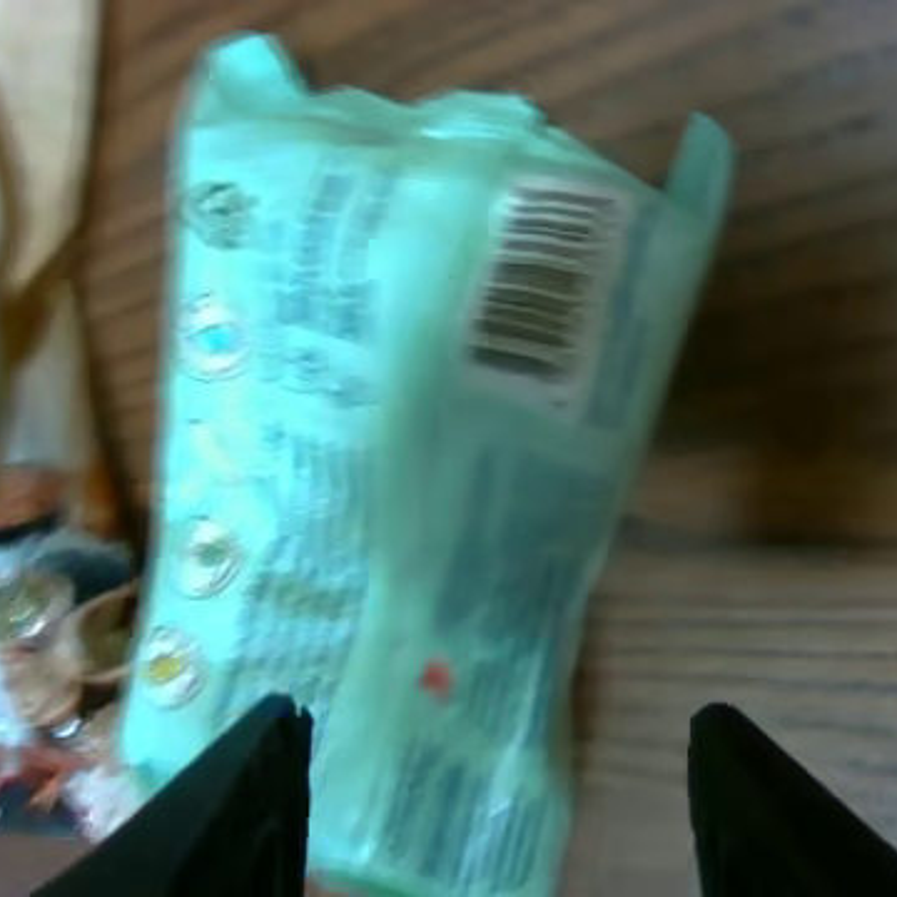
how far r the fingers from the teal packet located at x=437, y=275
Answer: 57 mm
